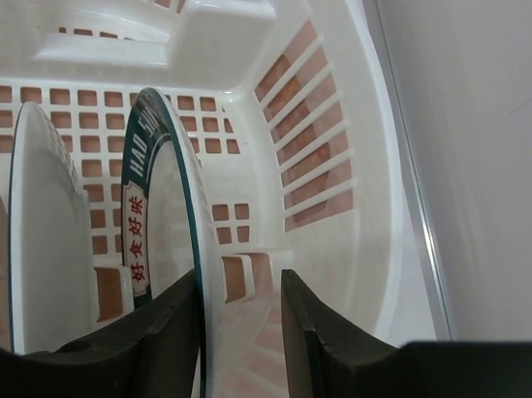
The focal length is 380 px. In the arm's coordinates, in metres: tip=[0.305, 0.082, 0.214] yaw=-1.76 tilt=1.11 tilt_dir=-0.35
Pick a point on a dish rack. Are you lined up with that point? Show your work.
Dish rack: at (272, 82)
Where the gripper would land if lowered straight down: (181, 297)
Offset right in the image: about 0.064 m
Offset up in the image: about 0.185 m
Image right, in the arm's axes = (cos(yaw), sin(yaw)) = (cos(-1.76), sin(-1.76)) = (-0.188, -0.982)
Image up, in the arm's axes = (-sin(yaw), cos(yaw)) = (0.982, -0.188)
Move = offset right * image right + offset up * image up = 0.064 * (-0.188, -0.982) + 0.185 * (0.982, -0.188) = (0.170, -0.098) m
Goal = tip + move = (0.305, 0.082) + (0.170, -0.098) = (0.475, -0.016) m
Length of the move = sqrt(0.170^2 + (-0.098)^2) = 0.196 m
Lined up (within 0.02 m)? 0.196 >= 0.02, so no
